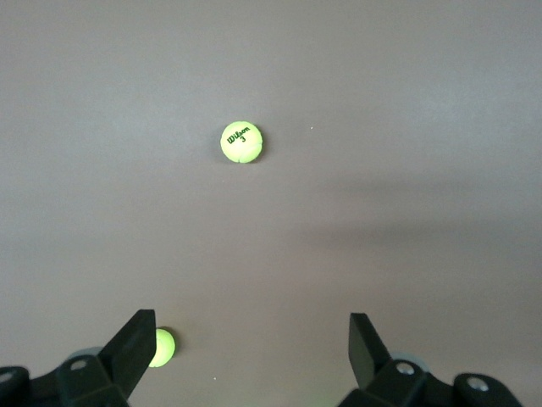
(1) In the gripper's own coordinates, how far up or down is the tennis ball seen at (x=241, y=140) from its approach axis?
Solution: 13.6 cm up
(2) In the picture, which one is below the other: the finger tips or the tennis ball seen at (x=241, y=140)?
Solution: the finger tips
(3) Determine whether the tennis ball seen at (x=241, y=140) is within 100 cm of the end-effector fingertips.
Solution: yes
